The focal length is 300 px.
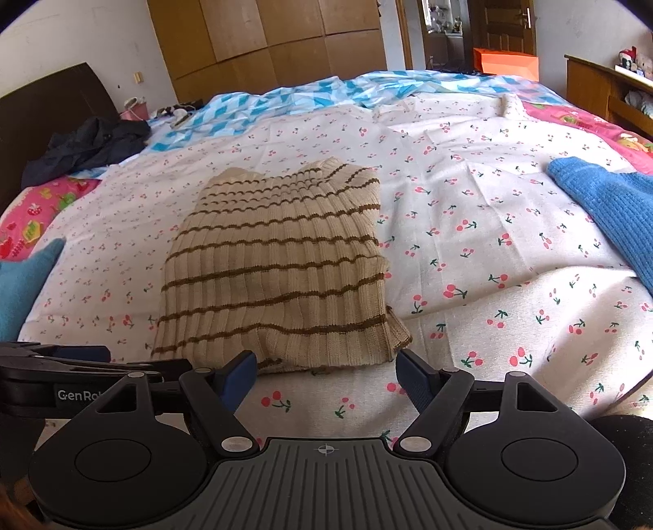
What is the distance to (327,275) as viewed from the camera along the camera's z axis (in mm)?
201

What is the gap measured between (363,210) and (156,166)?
623 mm

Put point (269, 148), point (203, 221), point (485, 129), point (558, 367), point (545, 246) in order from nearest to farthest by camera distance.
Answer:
point (558, 367)
point (545, 246)
point (203, 221)
point (485, 129)
point (269, 148)

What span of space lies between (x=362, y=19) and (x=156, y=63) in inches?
62.55

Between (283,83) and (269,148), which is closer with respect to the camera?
(269,148)

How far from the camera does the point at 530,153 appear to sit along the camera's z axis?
1.101 feet

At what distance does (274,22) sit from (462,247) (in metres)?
2.343

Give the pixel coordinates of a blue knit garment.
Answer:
[603,203]

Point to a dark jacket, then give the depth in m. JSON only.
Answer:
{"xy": [90, 147], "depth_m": 0.689}

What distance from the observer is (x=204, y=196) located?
0.314 meters

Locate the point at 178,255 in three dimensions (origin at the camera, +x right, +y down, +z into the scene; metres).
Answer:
(-0.126, -0.022, 0.237)

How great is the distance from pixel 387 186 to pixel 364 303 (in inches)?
8.47

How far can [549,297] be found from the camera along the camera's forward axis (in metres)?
0.168

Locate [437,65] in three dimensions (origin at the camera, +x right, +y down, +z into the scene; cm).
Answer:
(169.5, -330.9, 359.6)

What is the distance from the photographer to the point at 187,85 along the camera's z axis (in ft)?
6.236

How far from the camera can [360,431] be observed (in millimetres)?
158

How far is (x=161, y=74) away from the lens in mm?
1723

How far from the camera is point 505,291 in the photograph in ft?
0.584

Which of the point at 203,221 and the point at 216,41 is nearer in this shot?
the point at 203,221

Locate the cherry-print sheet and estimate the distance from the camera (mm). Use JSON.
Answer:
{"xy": [469, 203], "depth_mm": 266}
